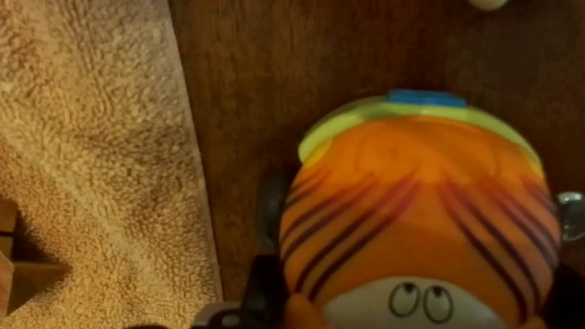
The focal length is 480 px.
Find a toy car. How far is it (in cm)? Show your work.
Position in the image: (418, 217)
Endpoints: (282, 216), (557, 255)
Size in the image = sqrt((557 - 282)^2 + (255 - 216)^2) = 278 px
Physical size: about 7.3 cm
Depth = focal length * physical size / size in the image = 480 * 7.3 / 278 = 12.6 cm
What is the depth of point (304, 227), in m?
0.129
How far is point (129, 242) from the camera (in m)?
0.184
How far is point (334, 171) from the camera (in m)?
0.129
